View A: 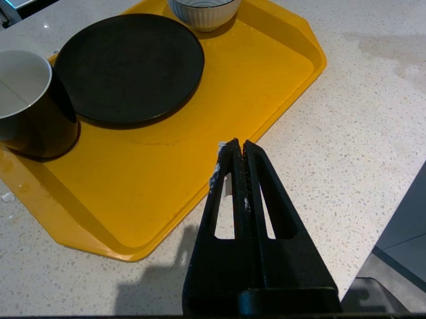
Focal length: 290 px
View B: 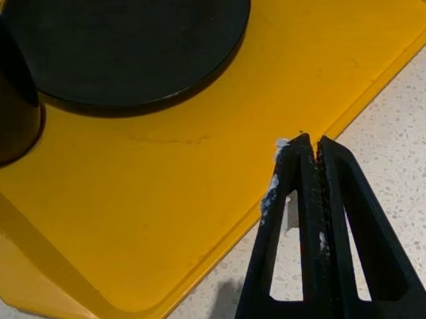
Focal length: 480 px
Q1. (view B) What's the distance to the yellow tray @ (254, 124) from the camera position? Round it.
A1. It's roughly 14 inches from the lens.

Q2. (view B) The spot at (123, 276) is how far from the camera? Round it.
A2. Roughly 13 inches from the viewpoint.

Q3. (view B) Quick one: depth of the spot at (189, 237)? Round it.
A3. It's roughly 13 inches from the lens.

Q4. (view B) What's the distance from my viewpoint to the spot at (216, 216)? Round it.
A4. It's about 13 inches away.

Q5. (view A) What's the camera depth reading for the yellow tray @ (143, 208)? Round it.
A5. Looks like 13 inches.

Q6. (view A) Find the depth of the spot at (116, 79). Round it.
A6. Close to 15 inches.

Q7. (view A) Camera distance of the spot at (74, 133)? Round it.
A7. 14 inches from the camera.

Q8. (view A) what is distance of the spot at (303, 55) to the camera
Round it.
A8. It's about 17 inches away.

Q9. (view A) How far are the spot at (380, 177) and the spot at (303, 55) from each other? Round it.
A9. Straight line: 8 inches.

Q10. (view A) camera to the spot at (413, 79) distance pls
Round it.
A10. Roughly 16 inches from the viewpoint.

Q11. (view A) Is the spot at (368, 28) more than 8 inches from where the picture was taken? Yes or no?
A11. yes

